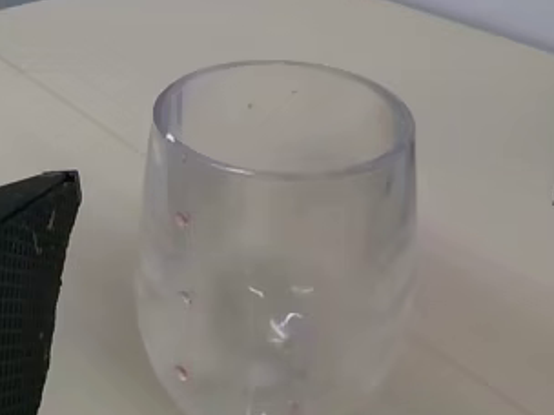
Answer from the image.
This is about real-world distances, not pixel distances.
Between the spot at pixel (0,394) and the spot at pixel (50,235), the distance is 0.021 m.
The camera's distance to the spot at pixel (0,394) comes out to 0.074 m.
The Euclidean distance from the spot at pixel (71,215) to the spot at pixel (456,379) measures 0.261 m.
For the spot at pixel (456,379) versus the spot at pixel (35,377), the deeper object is the spot at pixel (456,379).
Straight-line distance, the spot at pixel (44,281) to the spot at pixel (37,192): 0.011 m.
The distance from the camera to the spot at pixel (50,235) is 0.089 m.
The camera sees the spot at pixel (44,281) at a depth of 0.087 m.
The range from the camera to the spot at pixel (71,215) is 0.098 m.
